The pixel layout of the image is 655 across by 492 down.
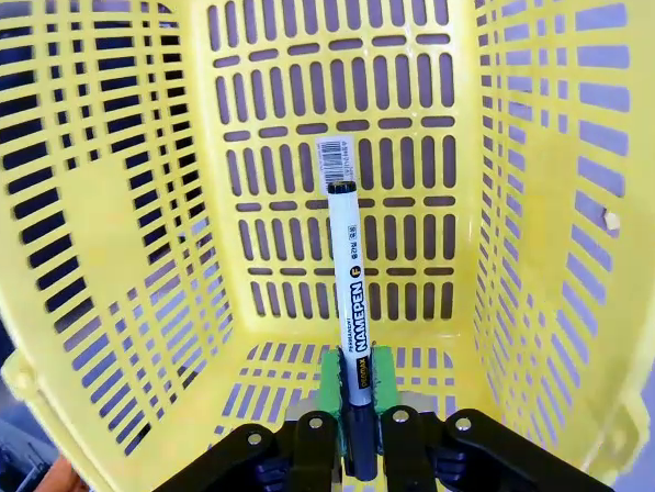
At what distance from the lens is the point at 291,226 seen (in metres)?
0.302

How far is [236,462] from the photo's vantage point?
90mm

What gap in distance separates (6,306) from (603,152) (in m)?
0.248

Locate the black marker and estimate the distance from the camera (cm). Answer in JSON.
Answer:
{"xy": [345, 260], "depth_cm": 13.0}

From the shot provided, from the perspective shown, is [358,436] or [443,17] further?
[443,17]

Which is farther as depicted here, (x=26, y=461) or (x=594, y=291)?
(x=26, y=461)

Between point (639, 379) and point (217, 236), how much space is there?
0.949 feet

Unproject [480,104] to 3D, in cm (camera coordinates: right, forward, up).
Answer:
(9.7, 23.1, 9.1)

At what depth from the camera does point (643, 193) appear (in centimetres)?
8.3

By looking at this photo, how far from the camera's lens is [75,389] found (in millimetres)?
176

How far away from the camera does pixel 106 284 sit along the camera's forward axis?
0.204 meters

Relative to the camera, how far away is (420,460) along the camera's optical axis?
0.086 meters

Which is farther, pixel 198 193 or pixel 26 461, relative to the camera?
pixel 26 461

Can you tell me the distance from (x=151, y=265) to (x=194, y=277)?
0.157 ft

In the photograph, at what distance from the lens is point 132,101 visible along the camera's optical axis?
215mm

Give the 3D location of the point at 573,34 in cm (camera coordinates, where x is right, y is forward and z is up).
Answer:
(8.4, 10.5, 7.5)

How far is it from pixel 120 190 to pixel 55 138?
0.055 m

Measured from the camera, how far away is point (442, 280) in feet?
0.959

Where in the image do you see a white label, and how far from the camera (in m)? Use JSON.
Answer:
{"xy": [345, 282], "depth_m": 0.132}
